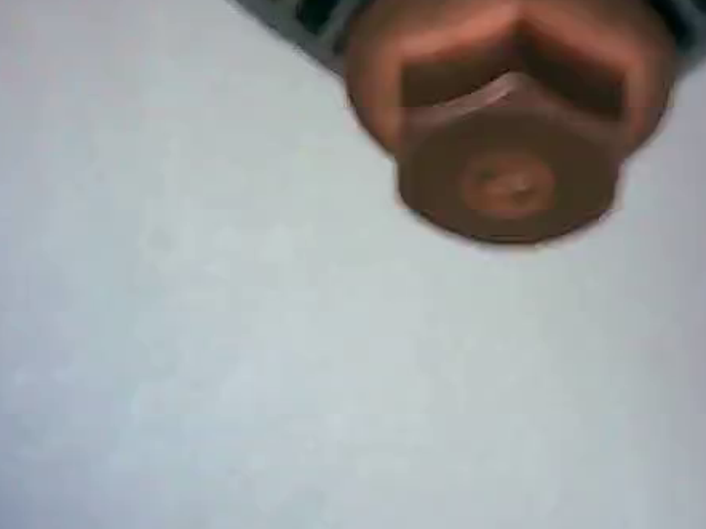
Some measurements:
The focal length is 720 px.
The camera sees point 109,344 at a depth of 26.2 cm.
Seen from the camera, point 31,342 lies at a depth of 26.4 cm.
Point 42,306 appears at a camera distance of 26.4 cm.
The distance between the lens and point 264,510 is 25.8 cm.
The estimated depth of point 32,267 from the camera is 26.4 cm.
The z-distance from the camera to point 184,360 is 26.0 cm.
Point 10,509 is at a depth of 26.5 cm.
